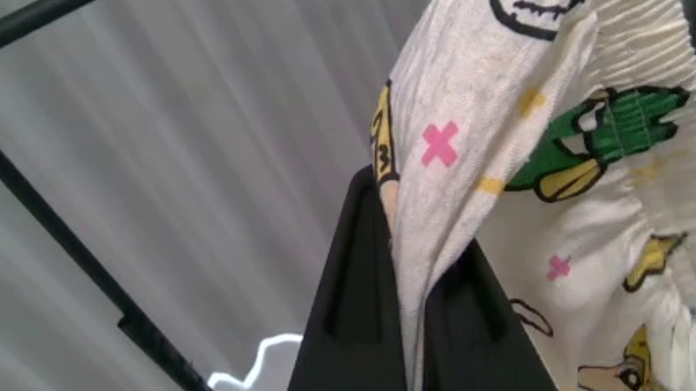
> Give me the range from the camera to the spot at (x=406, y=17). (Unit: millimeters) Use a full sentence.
The estimated depth of the spot at (x=406, y=17) from the camera is 1374 mm.
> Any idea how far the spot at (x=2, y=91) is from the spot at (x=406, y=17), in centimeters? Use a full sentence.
A straight line from the spot at (x=2, y=91) to the spot at (x=406, y=17) would be 95.1 cm long.
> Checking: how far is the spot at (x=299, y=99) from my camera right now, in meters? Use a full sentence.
The spot at (x=299, y=99) is at a depth of 1.351 m.
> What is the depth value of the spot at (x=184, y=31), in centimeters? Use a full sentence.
The spot at (x=184, y=31) is at a depth of 117.1 cm.
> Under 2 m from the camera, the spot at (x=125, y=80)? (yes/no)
yes
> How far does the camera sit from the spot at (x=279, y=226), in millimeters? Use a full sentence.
The spot at (x=279, y=226) appears at a camera distance of 1470 mm.
